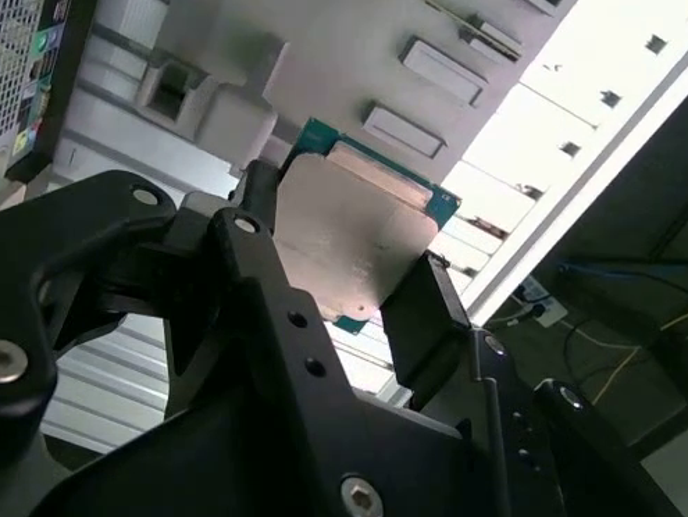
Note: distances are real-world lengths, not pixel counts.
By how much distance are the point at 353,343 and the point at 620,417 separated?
1515 mm

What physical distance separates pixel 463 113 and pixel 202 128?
20.2 cm

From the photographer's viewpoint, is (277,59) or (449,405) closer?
(449,405)

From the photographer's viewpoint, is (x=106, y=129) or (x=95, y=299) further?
(x=106, y=129)

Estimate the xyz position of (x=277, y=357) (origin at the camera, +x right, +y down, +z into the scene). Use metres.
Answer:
(-0.009, 0.014, 0.075)

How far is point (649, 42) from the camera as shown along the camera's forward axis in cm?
36.1

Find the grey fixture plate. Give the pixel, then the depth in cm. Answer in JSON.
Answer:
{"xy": [321, 24], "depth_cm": 34.3}

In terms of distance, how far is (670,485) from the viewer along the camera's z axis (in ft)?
5.615

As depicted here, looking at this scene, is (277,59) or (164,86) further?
(164,86)

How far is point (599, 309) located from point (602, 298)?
0.037 metres

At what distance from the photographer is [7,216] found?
0.078m

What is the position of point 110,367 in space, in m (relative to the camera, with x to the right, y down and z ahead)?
(-0.219, 0.102, 0.500)

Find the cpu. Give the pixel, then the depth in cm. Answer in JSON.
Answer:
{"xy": [353, 236], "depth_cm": 14.4}

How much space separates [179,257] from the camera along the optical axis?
10.1 centimetres

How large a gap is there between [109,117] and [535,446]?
369 mm

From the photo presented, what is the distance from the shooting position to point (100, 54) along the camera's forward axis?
1.157 feet

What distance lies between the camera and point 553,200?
418mm

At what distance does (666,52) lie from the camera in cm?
36.4

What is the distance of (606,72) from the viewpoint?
0.370 m
